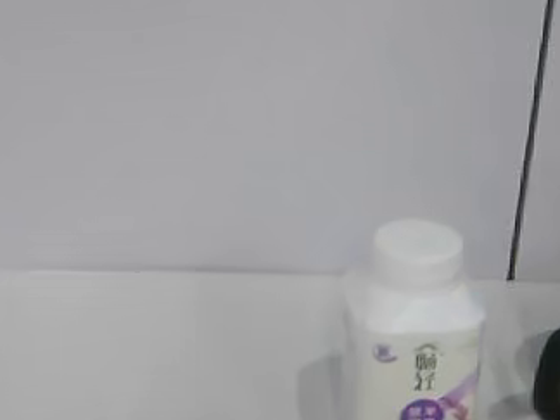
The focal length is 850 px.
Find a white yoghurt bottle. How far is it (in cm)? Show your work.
Position in the image: (413, 311)
Opposite edges: (346, 358), (479, 358)
Size in pixels = 479 - 346 = 133 px
Physical size ~ 5.7 cm
Depth = focal length * physical size / size in pixels = 850 * 5.7 / 133 = 36.4 cm
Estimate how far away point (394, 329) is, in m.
0.35
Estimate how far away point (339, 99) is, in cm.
50.3
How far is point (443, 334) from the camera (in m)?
0.35
